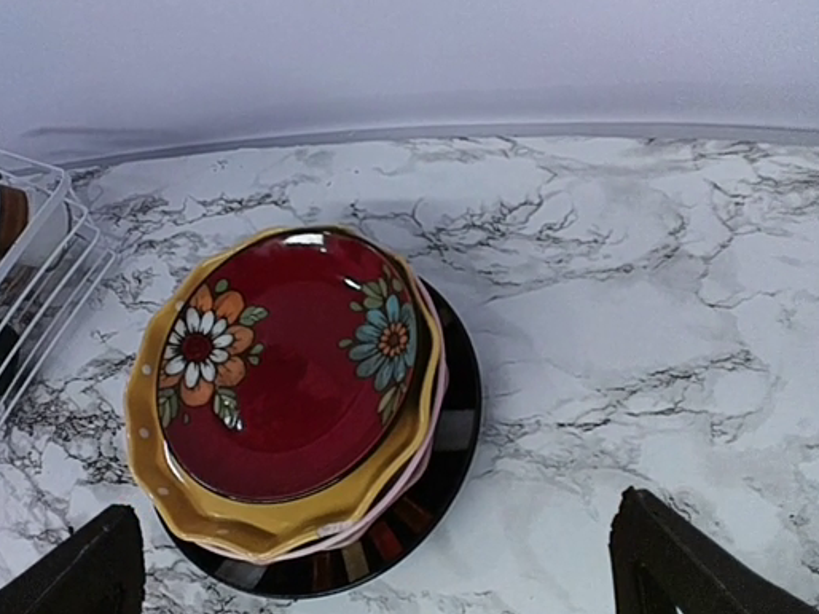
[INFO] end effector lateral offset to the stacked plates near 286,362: left 47 mm
